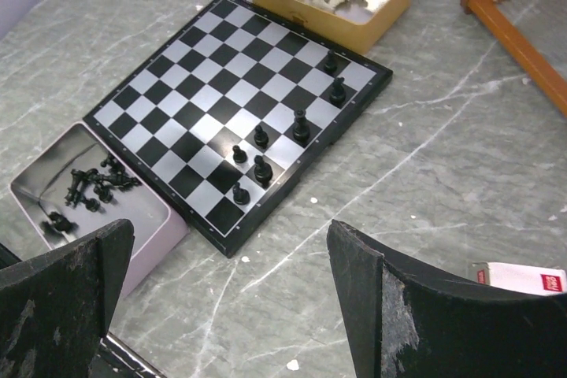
Operator: By how much should the gripper move forward to bring its tips level with the small white-and-red box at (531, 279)?
Robot: Close to 34 millimeters.
Operator: Would the black pawn at (242, 196) remain out ahead of the end effector after it moves 200 millimeters forward?
Robot: no
Operator: After going 100 millimeters forward, am I still short of the chequered board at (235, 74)?
Robot: yes
Operator: Relative to my gripper, is the small white-and-red box on the left or the right?
Robot: Right, judging by the image.
